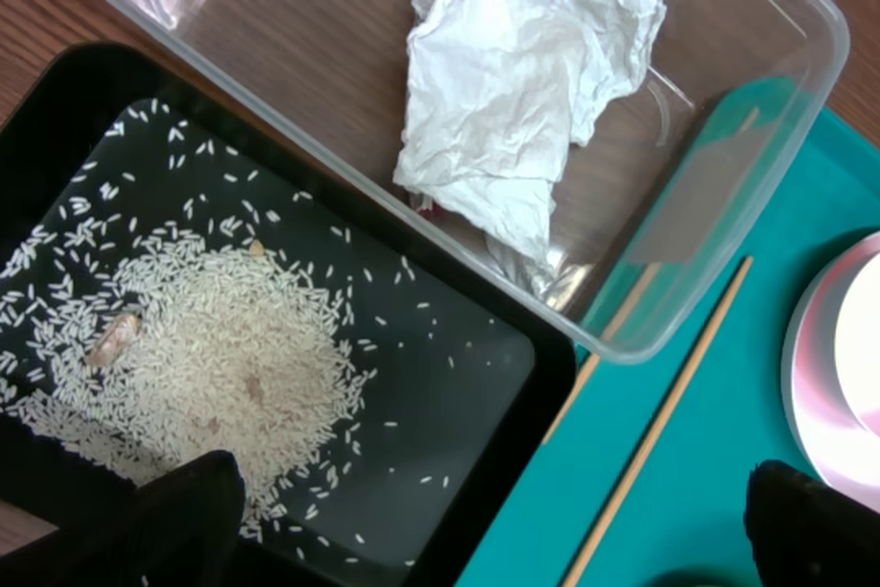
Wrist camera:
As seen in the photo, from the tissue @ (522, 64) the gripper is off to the left.
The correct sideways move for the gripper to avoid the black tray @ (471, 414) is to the right.
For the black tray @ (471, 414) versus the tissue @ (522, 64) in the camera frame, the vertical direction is down.
